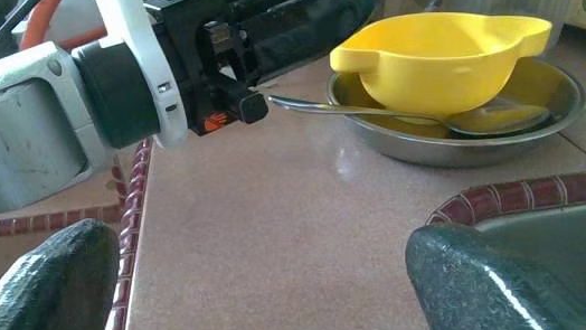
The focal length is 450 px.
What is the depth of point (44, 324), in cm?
6.4
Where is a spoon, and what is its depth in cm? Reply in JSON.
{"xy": [492, 120], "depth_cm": 30.1}
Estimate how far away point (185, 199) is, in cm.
30.1
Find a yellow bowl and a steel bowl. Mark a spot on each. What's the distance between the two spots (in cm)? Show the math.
Yellow bowl: at (435, 64), depth ≈ 28.4 cm
Steel bowl: at (537, 83), depth ≈ 31.0 cm
Gap across the image ≈ 8.3 cm
Depth gap = 31.0 − 28.4 = 2.6 cm
Total distance = √(gap across the image² + depth gap²) = √(8.3² + 2.6²) = 8.7 cm
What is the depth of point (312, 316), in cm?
21.3
